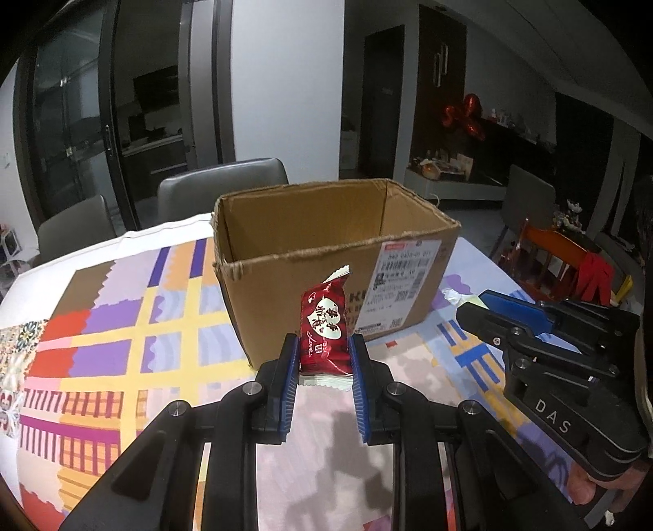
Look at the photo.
- Width across the red snack packet, please. Use cm.
= 2.1
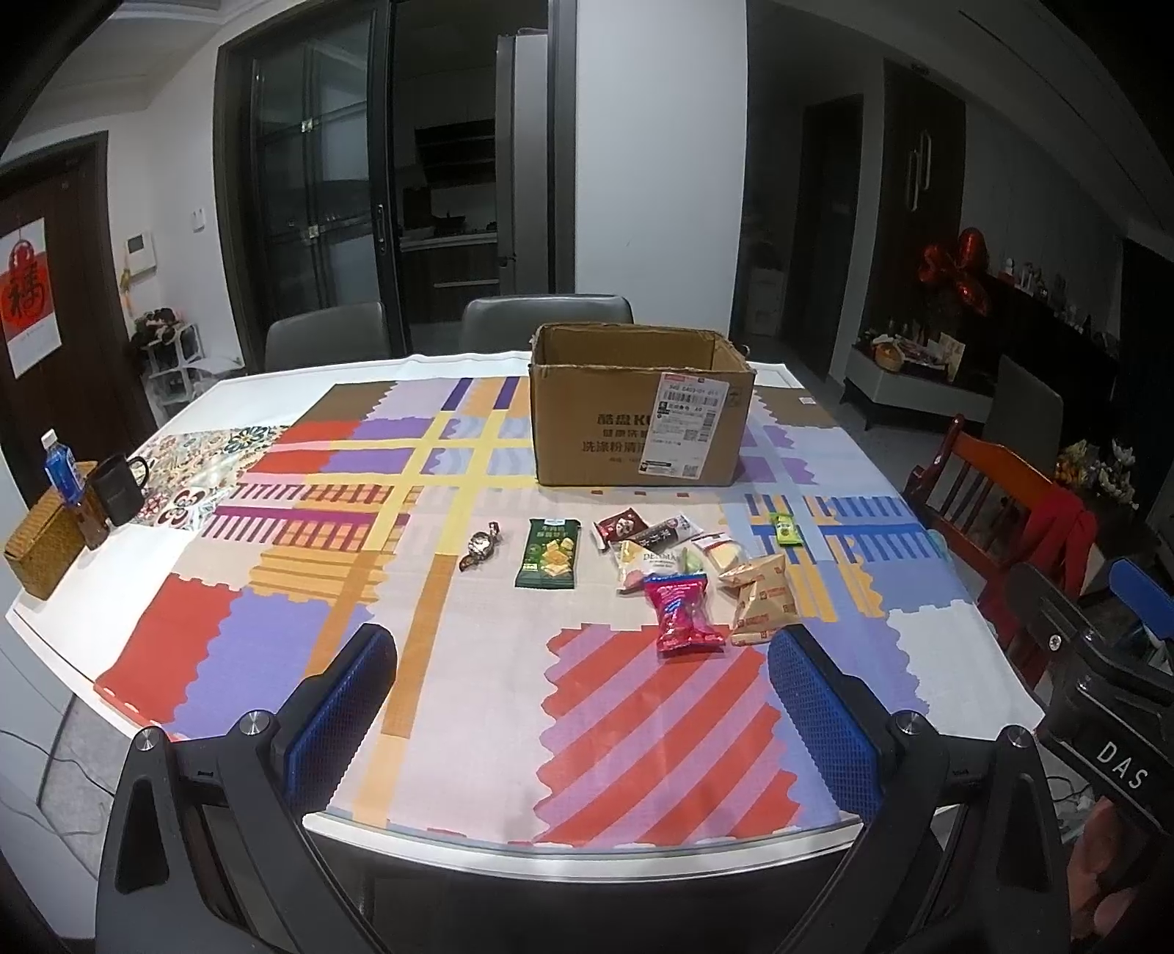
- Width across the cardboard box at x=629, y=405, please. Use cm.
= 23.3
